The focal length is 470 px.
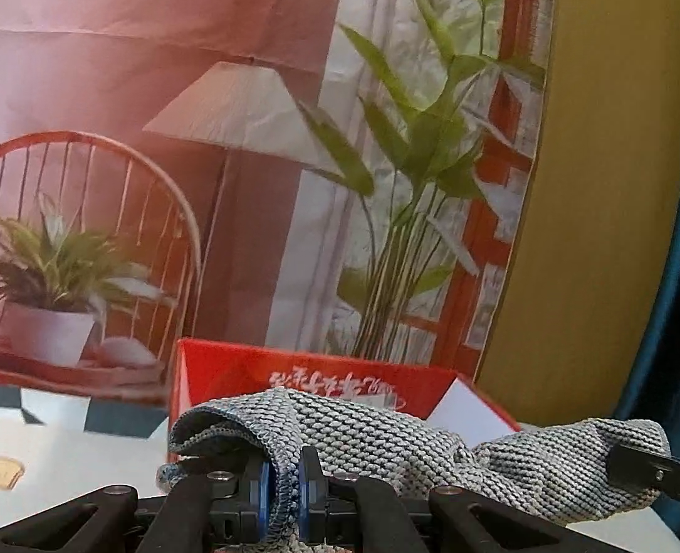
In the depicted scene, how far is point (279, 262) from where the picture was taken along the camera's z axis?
68.0 centimetres

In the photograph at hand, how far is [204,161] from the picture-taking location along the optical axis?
2.000 ft

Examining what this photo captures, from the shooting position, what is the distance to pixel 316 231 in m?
0.68

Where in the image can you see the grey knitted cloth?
[383, 441]

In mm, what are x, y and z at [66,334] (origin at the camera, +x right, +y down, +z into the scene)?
(-398, 76, 598)

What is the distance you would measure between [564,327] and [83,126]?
0.84 metres

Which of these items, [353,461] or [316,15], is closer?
[353,461]

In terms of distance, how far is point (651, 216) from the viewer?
700 millimetres

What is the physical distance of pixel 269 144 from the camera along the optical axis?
632 mm

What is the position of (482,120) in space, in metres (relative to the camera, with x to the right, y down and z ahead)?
(0.237, -0.258, 0.715)

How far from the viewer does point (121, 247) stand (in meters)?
0.60

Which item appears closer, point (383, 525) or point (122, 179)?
point (383, 525)

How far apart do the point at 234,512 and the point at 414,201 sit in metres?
0.67

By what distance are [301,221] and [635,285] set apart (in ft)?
1.96

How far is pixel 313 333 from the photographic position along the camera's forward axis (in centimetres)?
72.5

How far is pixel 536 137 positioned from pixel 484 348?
392 mm

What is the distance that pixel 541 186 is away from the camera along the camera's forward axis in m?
0.77

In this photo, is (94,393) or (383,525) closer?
(383,525)
